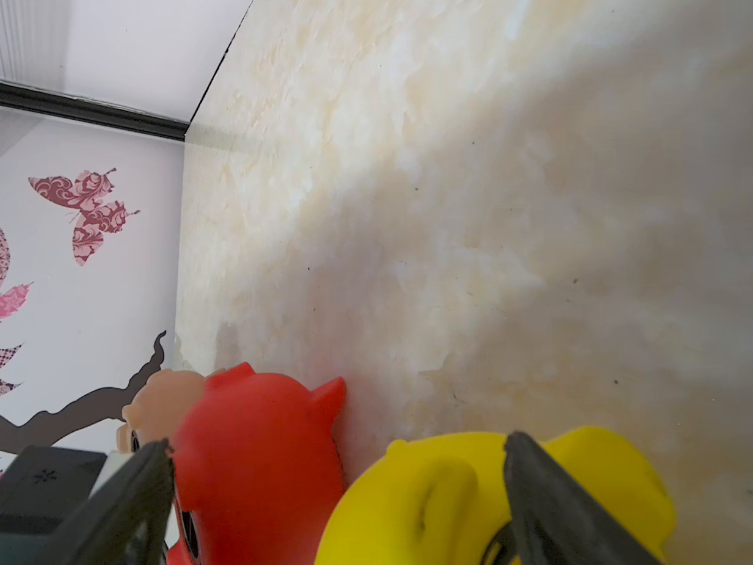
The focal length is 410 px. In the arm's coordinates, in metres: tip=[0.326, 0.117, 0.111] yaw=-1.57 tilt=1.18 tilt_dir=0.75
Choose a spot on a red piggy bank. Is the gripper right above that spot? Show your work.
Red piggy bank: pixel (259, 470)
Where the gripper would land: (585, 427)
Error right in the picture ≈ -0.138 m
Error up in the picture ≈ -0.032 m
Picture right, in the arm's axes = (cos(yaw), sin(yaw)) = (cos(-1.57), sin(-1.57)) = (0.001, -1.000)
Picture up, in the arm's axes = (-sin(yaw), cos(yaw)) = (1.000, 0.001)
Move = error right × picture right + error up × picture up = -0.138 × (0.001, -1.000) + (-0.032) × (1.000, 0.001) = (-0.032, 0.138) m
Goal = tip + move = (0.326, 0.117) + (-0.032, 0.138) = (0.294, 0.255) m
Length of the move = √((-0.032)² + 0.138²) = 0.142 m
Lined up (within 0.02 m)? 0.142 ≥ 0.02, so no
